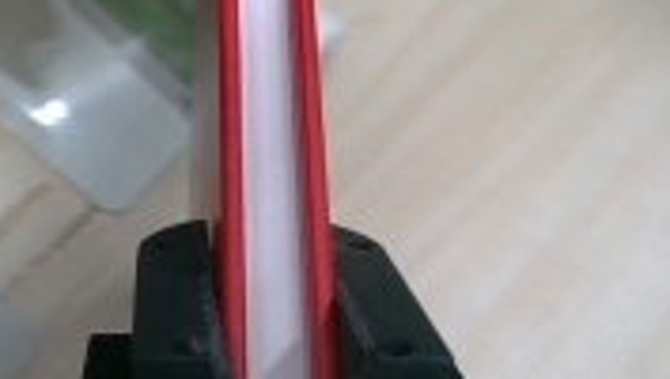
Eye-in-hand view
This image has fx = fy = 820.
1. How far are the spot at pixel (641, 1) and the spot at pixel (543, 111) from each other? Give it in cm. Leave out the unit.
8.5
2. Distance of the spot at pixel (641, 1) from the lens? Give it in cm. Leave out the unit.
45.3
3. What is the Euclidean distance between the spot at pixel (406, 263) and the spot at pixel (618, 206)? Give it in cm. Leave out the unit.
10.5
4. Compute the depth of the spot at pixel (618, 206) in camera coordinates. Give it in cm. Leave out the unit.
40.9
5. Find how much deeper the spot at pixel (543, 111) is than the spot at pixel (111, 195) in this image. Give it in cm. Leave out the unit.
5.8
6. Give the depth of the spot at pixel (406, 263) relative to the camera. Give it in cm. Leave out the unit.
37.9
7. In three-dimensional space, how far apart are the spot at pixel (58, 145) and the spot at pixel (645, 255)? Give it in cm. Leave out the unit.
27.2
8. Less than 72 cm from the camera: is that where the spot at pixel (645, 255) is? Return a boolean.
True
